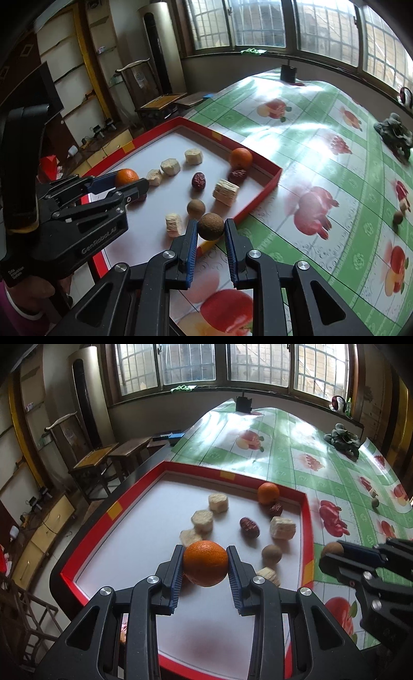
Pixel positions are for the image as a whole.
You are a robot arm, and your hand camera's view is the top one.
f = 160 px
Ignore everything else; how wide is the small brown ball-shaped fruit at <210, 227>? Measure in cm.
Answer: 2 cm
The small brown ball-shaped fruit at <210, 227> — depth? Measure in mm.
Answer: 112 mm
